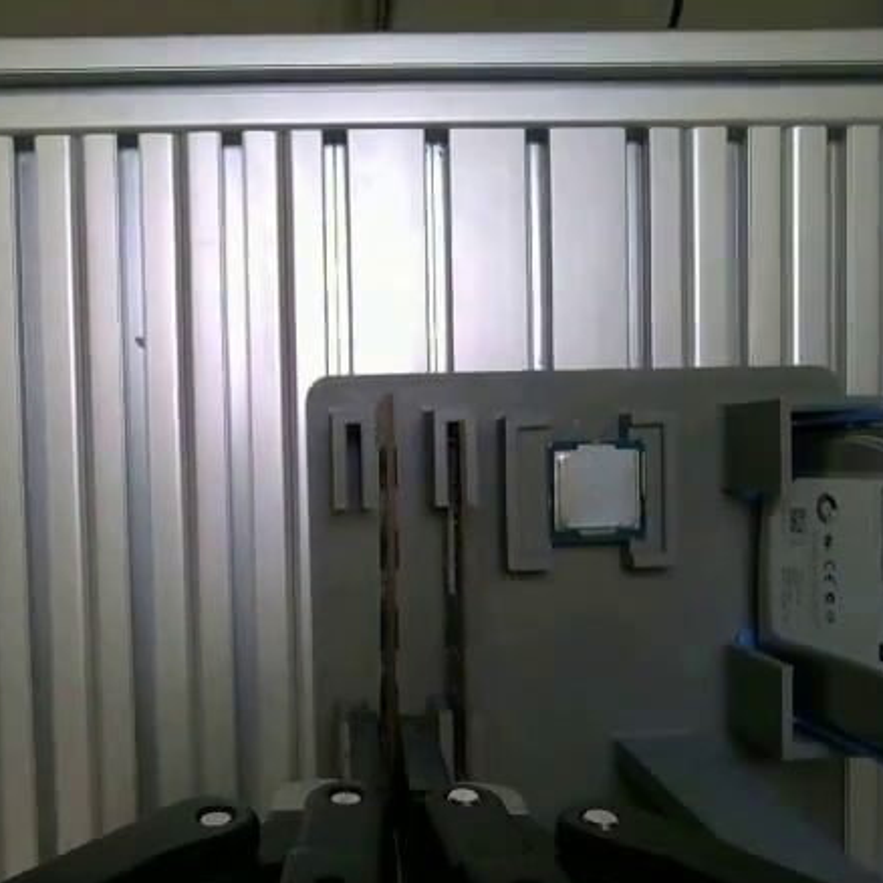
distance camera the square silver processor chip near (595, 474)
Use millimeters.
291mm
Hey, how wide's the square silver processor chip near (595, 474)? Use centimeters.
3.3cm
